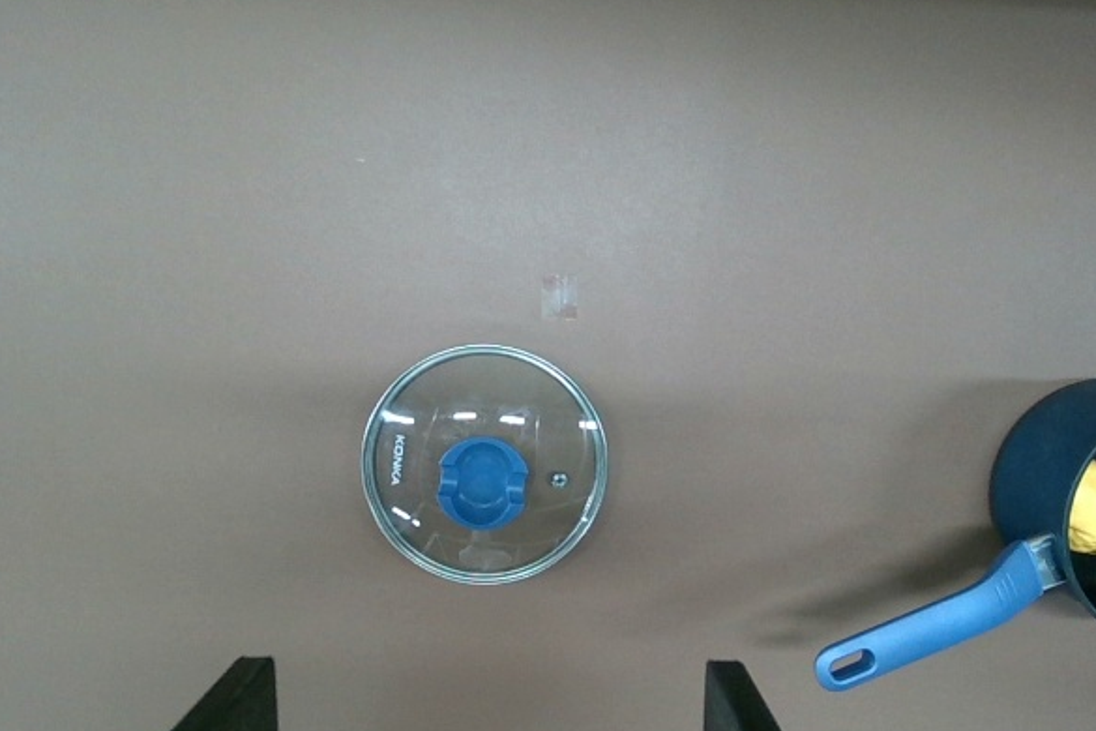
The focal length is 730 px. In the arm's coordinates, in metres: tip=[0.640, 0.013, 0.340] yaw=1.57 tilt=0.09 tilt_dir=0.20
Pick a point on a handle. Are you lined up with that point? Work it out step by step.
Handle: pixel (1018, 578)
Spot straight below the gripper: (516, 402)
Gap right in the image ≈ 0.310 m
Gap up in the image ≈ -0.103 m
Image right, in the arm's axes = (cos(yaw), sin(yaw)) = (cos(1.57), sin(1.57)) = (0.001, 1.000)
Image up, in the arm's axes = (-sin(yaw), cos(yaw)) = (-1.000, 0.001)
Move = gap right × image right + gap up × image up = 0.310 × (0.001, 1.000) + (-0.103) × (-1.000, 0.001) = (0.103, 0.310) m
Goal = tip + move = (0.640, 0.013) + (0.103, 0.310) = (0.743, 0.323) m
Length of the move = √(0.103² + 0.310²) = 0.327 m
Lined up (within 0.02 m)? 0.327 ≥ 0.02, so no
